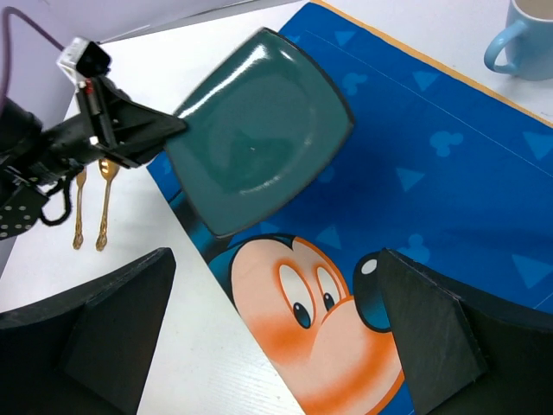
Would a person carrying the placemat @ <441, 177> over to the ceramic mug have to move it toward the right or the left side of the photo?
right

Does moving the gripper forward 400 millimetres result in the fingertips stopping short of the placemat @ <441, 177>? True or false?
false

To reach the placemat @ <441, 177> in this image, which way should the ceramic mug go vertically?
down

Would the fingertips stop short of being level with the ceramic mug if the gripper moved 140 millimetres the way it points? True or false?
true

